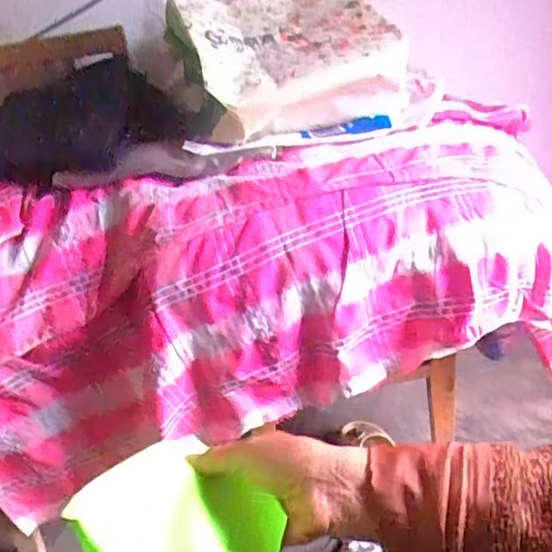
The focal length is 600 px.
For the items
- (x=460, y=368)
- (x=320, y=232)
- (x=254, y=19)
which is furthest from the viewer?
(x=460, y=368)

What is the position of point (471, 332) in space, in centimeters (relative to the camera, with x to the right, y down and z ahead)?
(27.5, 7.9, 83.4)

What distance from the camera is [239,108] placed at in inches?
33.90

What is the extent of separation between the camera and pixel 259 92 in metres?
0.90

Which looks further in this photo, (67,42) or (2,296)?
(67,42)

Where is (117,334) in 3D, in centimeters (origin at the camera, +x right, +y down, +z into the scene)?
(-23.7, 8.8, 89.1)

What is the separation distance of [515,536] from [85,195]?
2.429 ft

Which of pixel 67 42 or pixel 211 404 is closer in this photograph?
pixel 211 404

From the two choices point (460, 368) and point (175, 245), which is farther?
point (460, 368)

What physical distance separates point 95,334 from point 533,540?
27.30 inches

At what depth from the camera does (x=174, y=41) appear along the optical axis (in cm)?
97.8

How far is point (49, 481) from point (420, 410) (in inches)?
27.54

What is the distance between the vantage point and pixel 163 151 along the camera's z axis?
0.88 metres

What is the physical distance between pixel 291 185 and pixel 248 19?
351 mm

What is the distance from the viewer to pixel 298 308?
0.83m

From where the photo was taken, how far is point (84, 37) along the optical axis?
108.5cm

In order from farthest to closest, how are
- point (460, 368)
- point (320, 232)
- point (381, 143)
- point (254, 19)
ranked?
1. point (460, 368)
2. point (254, 19)
3. point (381, 143)
4. point (320, 232)

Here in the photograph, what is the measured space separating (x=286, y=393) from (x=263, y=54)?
528mm

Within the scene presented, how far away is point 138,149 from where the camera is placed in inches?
35.04

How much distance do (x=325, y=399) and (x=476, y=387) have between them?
0.49 metres

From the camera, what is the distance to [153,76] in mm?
1052

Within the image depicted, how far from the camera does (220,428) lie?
89.4 cm

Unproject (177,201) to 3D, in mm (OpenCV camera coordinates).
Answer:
(-143, -108, 867)
